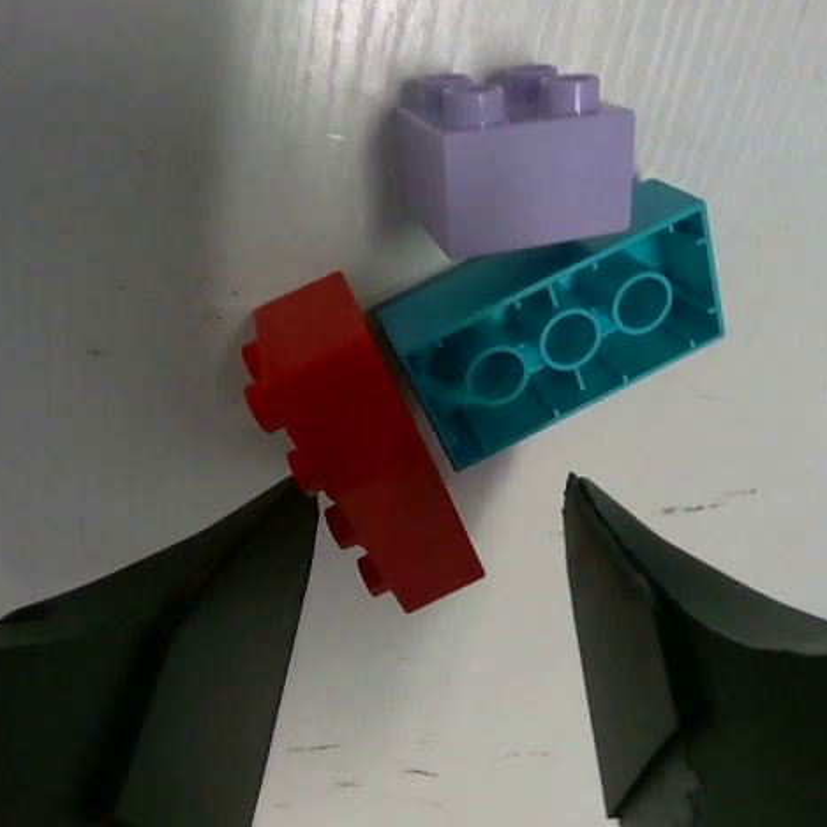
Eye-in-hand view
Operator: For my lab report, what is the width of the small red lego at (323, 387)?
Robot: around 0.023 metres
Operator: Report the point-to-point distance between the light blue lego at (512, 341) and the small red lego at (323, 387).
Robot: around 0.039 metres
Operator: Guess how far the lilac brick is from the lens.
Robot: around 0.103 metres
